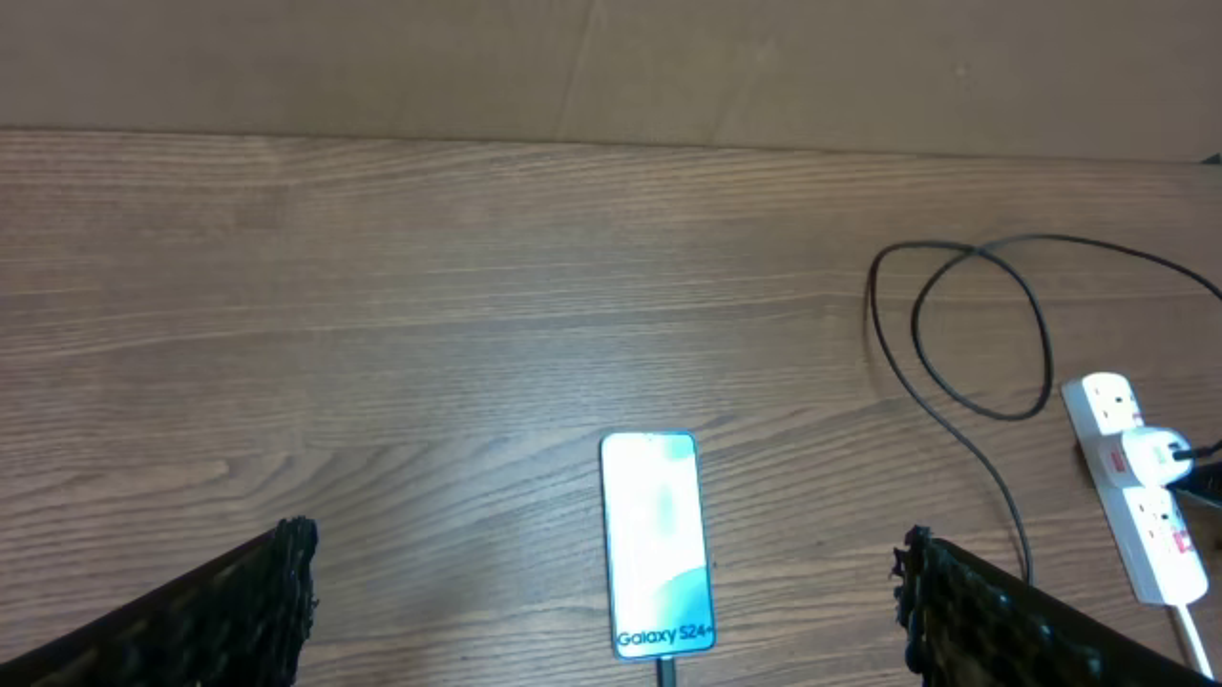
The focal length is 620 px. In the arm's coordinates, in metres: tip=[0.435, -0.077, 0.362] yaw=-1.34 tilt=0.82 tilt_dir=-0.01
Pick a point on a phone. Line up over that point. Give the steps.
Phone: pixel (663, 626)
Going straight down, the gripper lands at: (473, 559)
Error right in the image ≈ 0.136 m
Error up in the image ≈ -0.043 m
Image right, in the arm's axes = (cos(yaw), sin(yaw)) = (cos(-1.34), sin(-1.34)) = (0.229, -0.973)
Image up, in the arm's axes = (-sin(yaw), cos(yaw)) = (0.973, 0.229)
Move = error right × image right + error up × image up = 0.136 × (0.229, -0.973) + (-0.043) × (0.973, 0.229) = (-0.011, -0.142) m
New position = tip + move = (0.435, -0.077) + (-0.011, -0.142) = (0.424, -0.219) m
Length of the move = √((-0.011)² + (-0.142)²) = 0.142 m
Lined up to begin with (within 0.02 m)? 0.142 ≥ 0.02, so no
